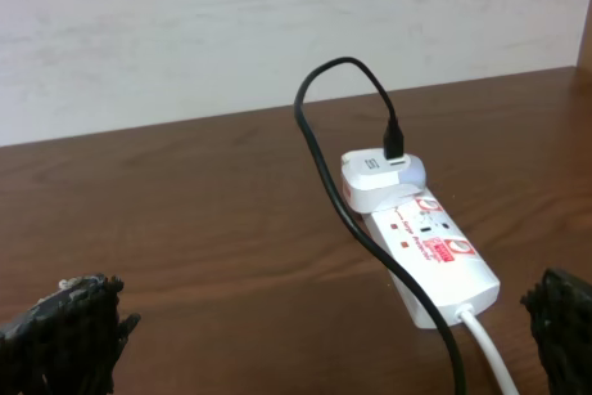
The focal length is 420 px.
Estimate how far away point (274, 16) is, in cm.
55.7
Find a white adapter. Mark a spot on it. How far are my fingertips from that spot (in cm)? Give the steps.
Where the fingertips would meet: at (314, 314), depth ≈ 9.5 cm
White adapter: at (384, 182), depth ≈ 33.8 cm
Ahead = object depth − fingertip depth = 33.8 − 9.5 = 24.3 cm
Right of the fingertips ≈ 5.6 cm
Down from the fingertips ≈ -1.8 cm
Total distance = √(ahead² + right² + down²) = √(24.3² + 5.6² + (-1.8)²) = 25.0 cm
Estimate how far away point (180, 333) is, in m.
0.29
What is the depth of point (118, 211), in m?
0.42
